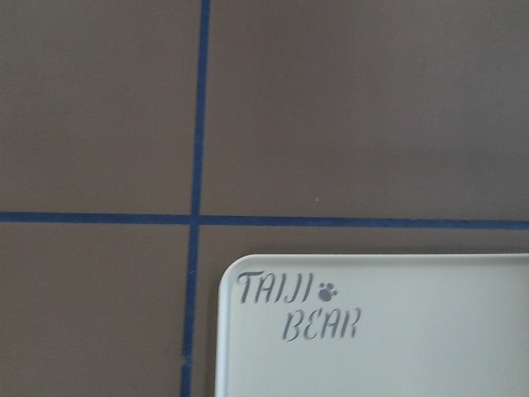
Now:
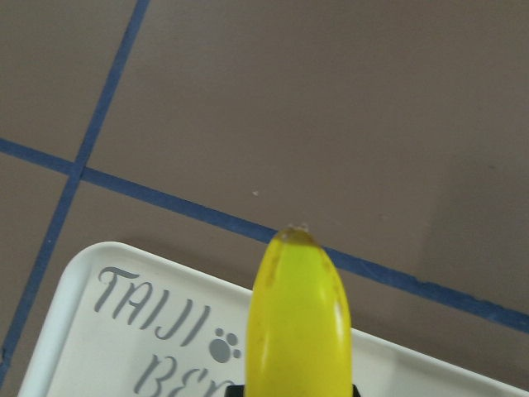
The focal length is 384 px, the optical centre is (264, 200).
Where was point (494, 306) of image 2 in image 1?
[448, 222]
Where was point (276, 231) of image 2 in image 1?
[336, 218]
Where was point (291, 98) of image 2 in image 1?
[315, 137]
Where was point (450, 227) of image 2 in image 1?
[419, 189]
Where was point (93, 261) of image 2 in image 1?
[232, 273]
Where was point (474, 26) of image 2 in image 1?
[399, 76]
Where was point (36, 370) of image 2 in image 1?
[221, 352]
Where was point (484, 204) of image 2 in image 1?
[430, 172]
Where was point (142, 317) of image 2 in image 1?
[274, 294]
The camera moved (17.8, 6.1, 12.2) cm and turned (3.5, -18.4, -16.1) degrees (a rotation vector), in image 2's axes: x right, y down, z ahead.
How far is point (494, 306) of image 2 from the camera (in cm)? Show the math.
Match in image 1: (448, 222)
Lens distortion: small
With the camera's turn undone = (448, 222) rotated by (-3.5, 18.4, 16.1) degrees = (614, 338)
Disparity in x = 614 − 494 = 120 px
Pixels from centre = 614 − 264 = 350 px
Depth = (focal length × move right − pixels from centre × move ahead) ÷ disparity = (384 × 17.8 − 350 × 12.2) ÷ 120 = (6835.2 − 4270) ÷ 120 = 2565.2 ÷ 120 = 21.4 cm
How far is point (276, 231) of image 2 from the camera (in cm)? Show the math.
Match in image 1: (336, 218)
Lens distortion: small
With the camera's turn undone = (336, 218) rotated by (-3.5, 18.4, 16.1) degrees = (463, 286)
Disparity in x = 463 − 276 = 187 px
Pixels from centre = 463 − 264 = 199 px
Depth = (focal length × move right − pixels from centre × move ahead) ÷ disparity = (384 × 17.8 − 199 × 12.2) ÷ 187 = (6835.2 − 2427.8) ÷ 187 = 4407.4 ÷ 187 = 23.6 cm
